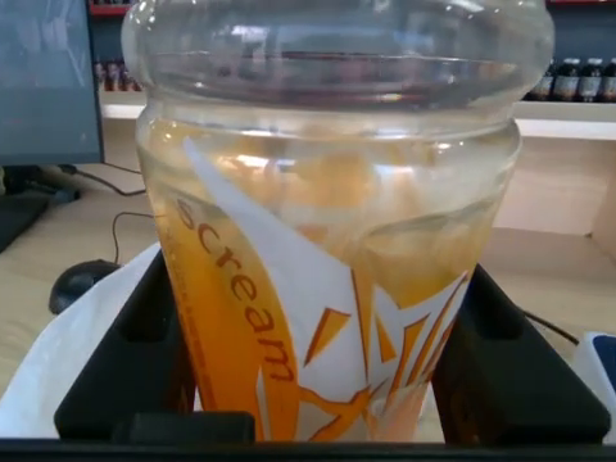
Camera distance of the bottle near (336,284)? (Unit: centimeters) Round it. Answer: That's 7 centimeters.
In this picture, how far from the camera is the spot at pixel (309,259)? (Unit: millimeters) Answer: Roughly 65 millimeters from the viewpoint.
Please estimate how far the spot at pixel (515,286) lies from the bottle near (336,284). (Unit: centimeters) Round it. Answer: Looks like 49 centimeters.
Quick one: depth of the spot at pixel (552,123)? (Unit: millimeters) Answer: Estimated at 475 millimeters.
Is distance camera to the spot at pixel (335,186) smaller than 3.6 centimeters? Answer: No
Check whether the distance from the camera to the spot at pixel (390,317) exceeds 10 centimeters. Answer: No
